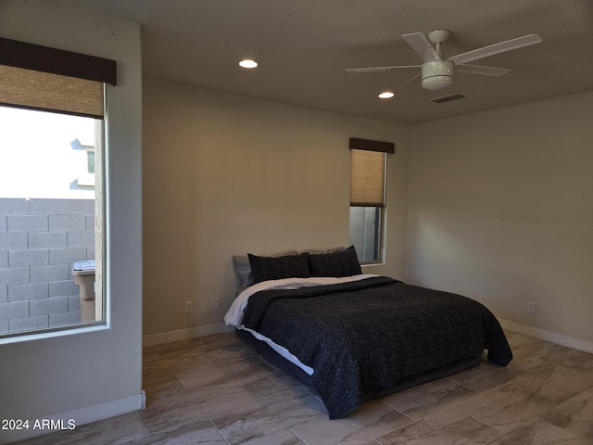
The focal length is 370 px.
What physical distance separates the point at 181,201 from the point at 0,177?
5.32 feet

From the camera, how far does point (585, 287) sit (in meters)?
3.70

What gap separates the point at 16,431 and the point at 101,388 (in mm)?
457

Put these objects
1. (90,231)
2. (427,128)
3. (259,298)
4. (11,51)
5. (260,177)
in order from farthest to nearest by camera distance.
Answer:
(427,128) → (260,177) → (259,298) → (90,231) → (11,51)

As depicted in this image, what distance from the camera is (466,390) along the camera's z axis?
9.39ft

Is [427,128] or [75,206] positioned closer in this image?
[75,206]

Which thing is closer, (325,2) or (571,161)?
(325,2)

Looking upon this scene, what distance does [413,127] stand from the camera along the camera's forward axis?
539cm

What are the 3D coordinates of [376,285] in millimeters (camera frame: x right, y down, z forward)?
(829, 647, 3871)

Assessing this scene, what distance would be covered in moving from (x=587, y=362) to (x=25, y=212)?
4.67 metres

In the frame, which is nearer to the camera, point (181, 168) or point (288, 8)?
point (288, 8)

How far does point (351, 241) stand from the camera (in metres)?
5.02

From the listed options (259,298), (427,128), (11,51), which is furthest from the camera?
(427,128)

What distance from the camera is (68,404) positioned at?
7.44 ft

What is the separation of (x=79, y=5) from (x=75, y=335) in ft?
6.48

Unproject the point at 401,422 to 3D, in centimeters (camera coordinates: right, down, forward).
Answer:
(68, 130, 243)

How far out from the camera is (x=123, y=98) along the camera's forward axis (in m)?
2.39

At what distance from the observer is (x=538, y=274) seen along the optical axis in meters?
4.03

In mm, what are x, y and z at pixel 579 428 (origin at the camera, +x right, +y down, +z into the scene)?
(1811, 1319, 2395)

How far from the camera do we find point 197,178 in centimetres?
380

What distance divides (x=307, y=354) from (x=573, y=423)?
1.79 meters

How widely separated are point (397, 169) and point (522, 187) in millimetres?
1647

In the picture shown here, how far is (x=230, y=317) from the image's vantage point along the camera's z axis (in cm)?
357
